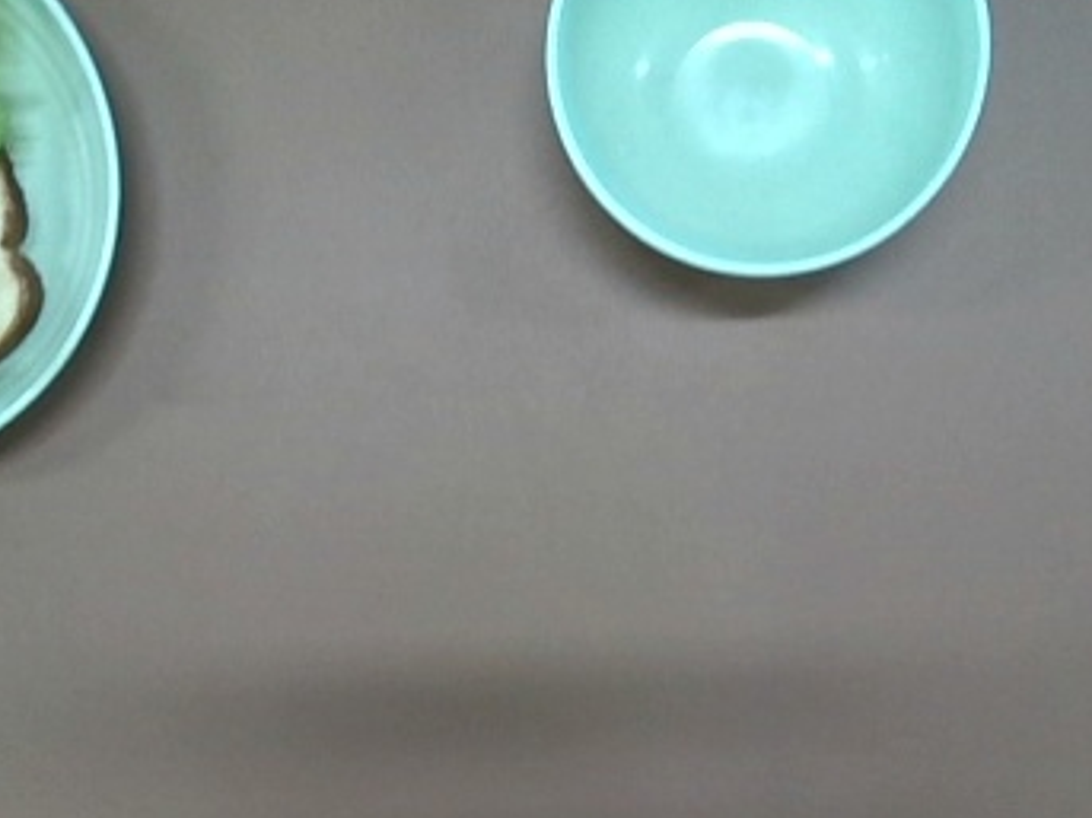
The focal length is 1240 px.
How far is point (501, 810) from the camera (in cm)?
45.5
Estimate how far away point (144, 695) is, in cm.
45.3
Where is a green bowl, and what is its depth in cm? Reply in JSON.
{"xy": [772, 4], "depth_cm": 41.1}
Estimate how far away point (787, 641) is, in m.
0.447
